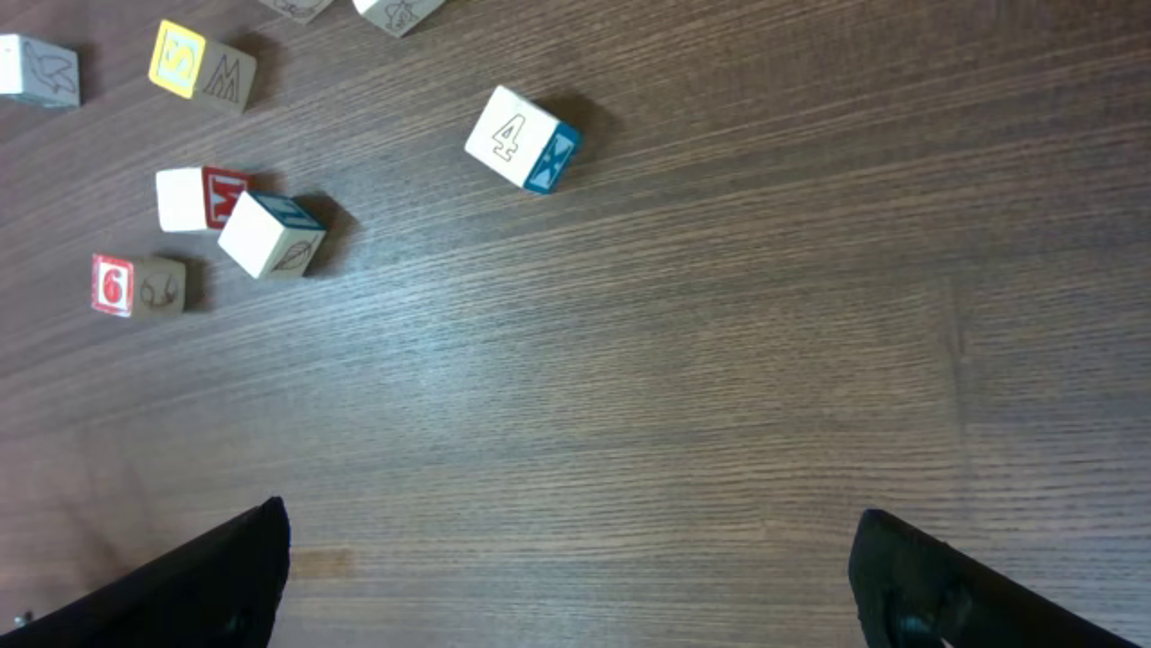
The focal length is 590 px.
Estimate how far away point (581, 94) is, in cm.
25.0
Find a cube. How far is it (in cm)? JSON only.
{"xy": [38, 63], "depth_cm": 31.6}
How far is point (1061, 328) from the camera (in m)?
0.21
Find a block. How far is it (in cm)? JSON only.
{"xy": [522, 143], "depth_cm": 22.9}
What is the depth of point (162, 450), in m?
0.34
